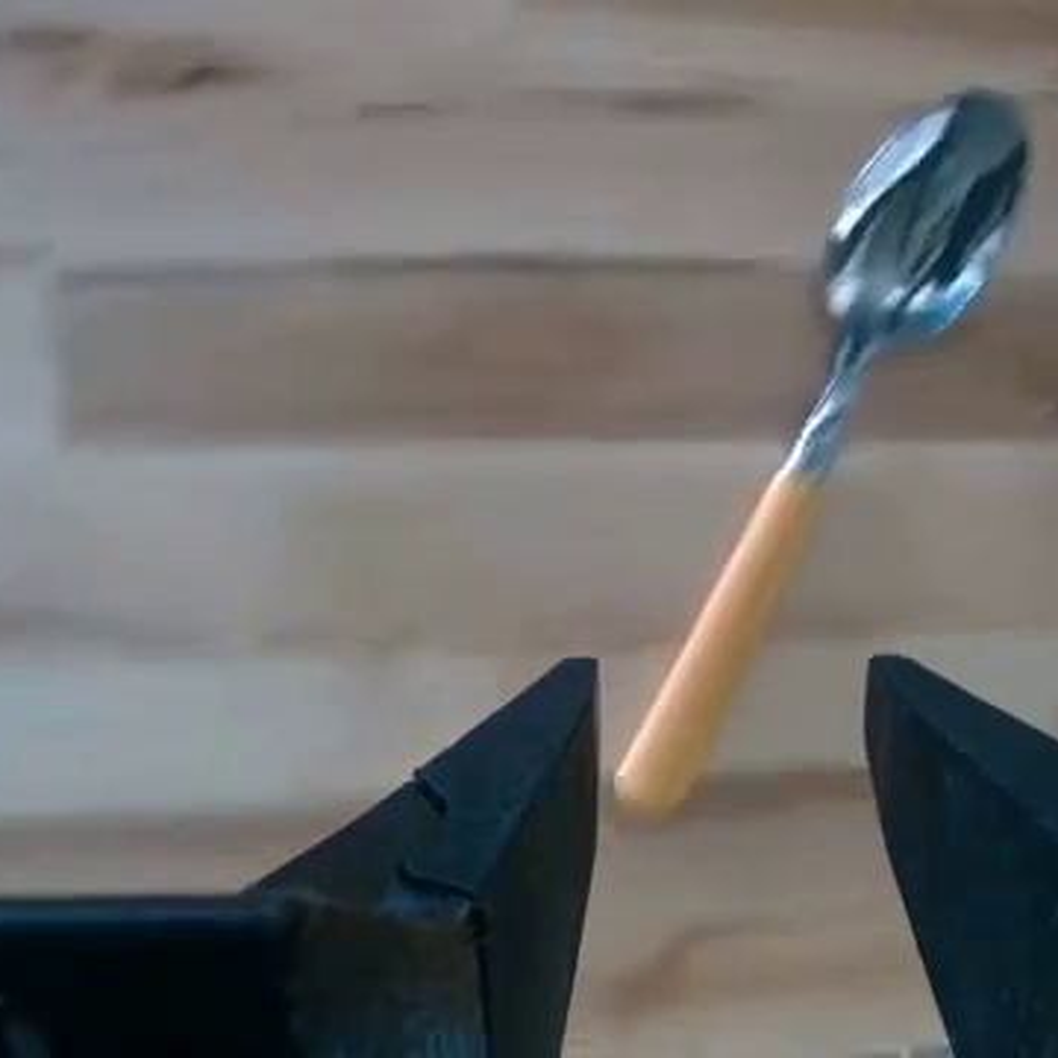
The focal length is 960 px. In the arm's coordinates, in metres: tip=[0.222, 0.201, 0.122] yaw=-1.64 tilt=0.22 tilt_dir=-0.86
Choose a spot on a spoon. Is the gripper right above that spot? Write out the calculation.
Spoon: at (830, 442)
Where the gripper would land: (617, 494)
Error right in the image ≈ 0.056 m
Error up in the image ≈ 0.012 m
Image right, in the arm's axes = (cos(yaw), sin(yaw)) = (cos(-1.64), sin(-1.64)) = (-0.069, -0.998)
Image up, in the arm's axes = (-sin(yaw), cos(yaw)) = (0.998, -0.069)
Move = error right × image right + error up × image up = 0.056 × (-0.069, -0.998) + 0.012 × (0.998, -0.069) = (0.008, -0.057) m
New position = tip + move = (0.222, 0.201) + (0.008, -0.057) = (0.230, 0.144) m
Length of the move = √(0.008² + (-0.057)²) = 0.058 m
Lined up (within 0.02 m)? 0.058 ≥ 0.02, so no
